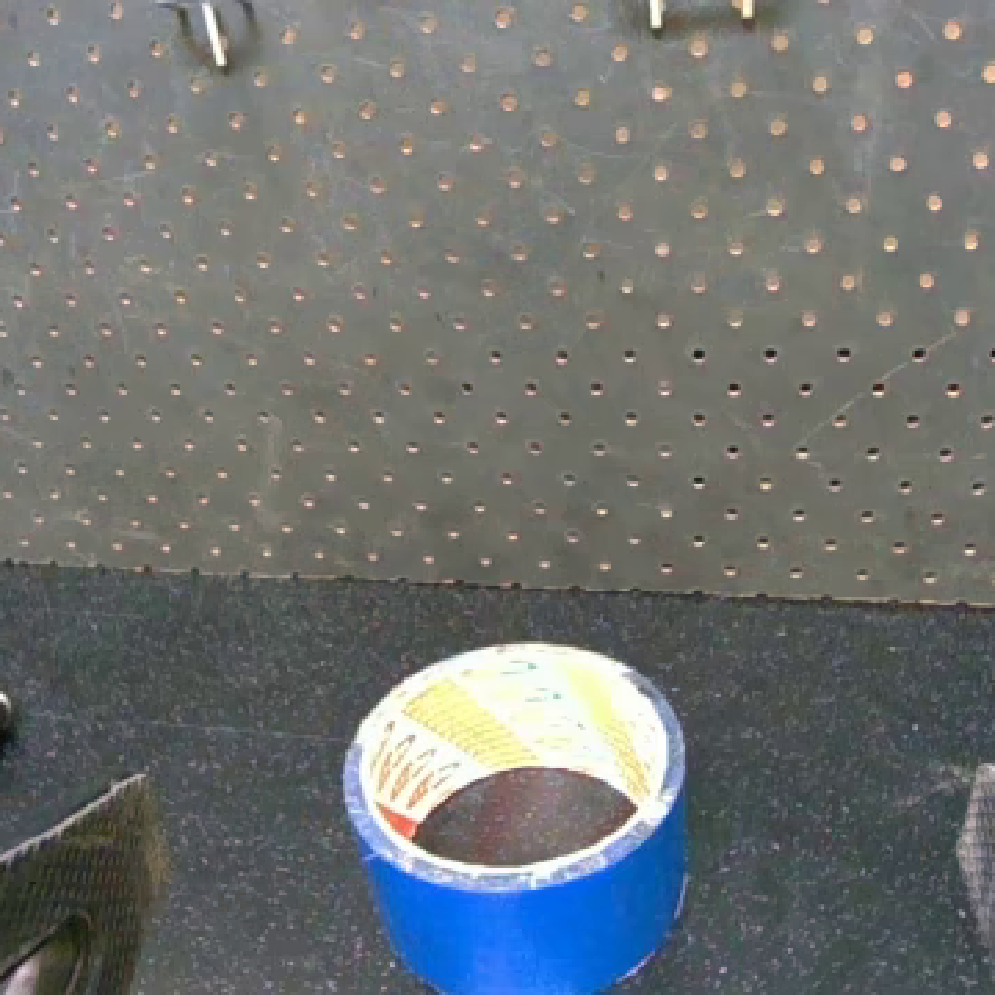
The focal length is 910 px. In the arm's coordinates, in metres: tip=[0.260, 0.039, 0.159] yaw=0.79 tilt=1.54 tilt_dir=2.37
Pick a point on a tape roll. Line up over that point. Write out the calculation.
Tape roll: pixel (512, 811)
Spot straight below the gripper: below the image
Error right in the image ≈ -0.031 m
Error up in the image ≈ 0.129 m
Image right, in the arm's axes = (cos(yaw), sin(yaw)) = (cos(0.79), sin(0.79)) = (0.704, 0.710)
Image up, in the arm's axes = (-sin(yaw), cos(yaw)) = (-0.710, 0.704)
Move = error right × image right + error up × image up = -0.031 × (0.704, 0.710) + 0.129 × (-0.710, 0.704) = (-0.113, 0.069) m
Goal = tip + move = (0.260, 0.039) + (-0.113, 0.069) = (0.147, 0.108) m
Length of the move = √((-0.113)² + 0.069²) = 0.132 m
Lined up already (within 0.02 m)? 0.132 ≥ 0.02, so no
